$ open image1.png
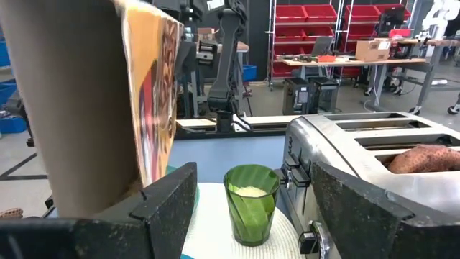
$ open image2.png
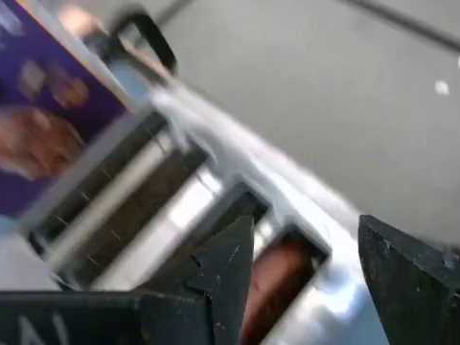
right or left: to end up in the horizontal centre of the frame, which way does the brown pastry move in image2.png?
Right
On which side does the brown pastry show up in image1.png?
Right
